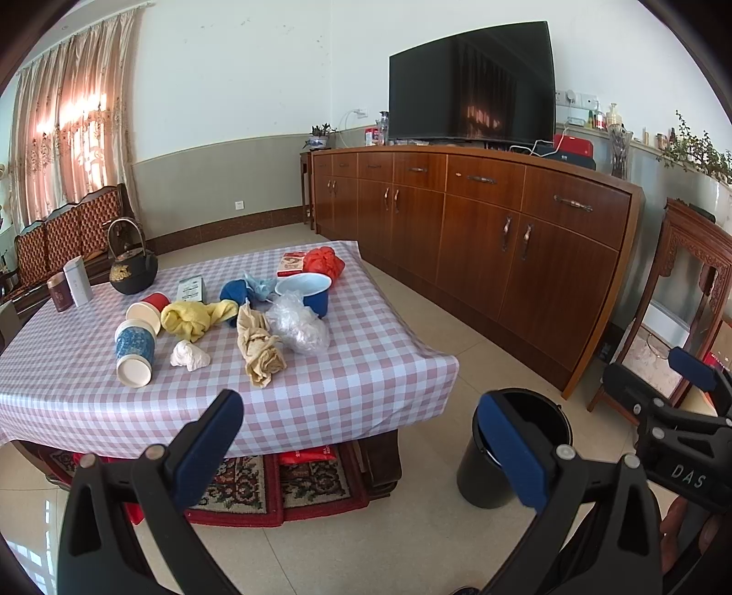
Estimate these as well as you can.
I'd like to know the distance between the point at (536, 465) and the point at (136, 394). Use centimetres.
=> 41.8
Of the point at (136, 394) and the point at (272, 511), which one is farther from the camera?
=> point at (272, 511)
From the camera, how far is the point at (395, 153)? Use centimetres.
=> 127.9
Compare the depth of the point at (247, 105) and the point at (334, 278). Which is farther?
=> point at (247, 105)
how much further is the point at (363, 296) than the point at (536, 465) from the cam
Use centimetres.
=> 43.3
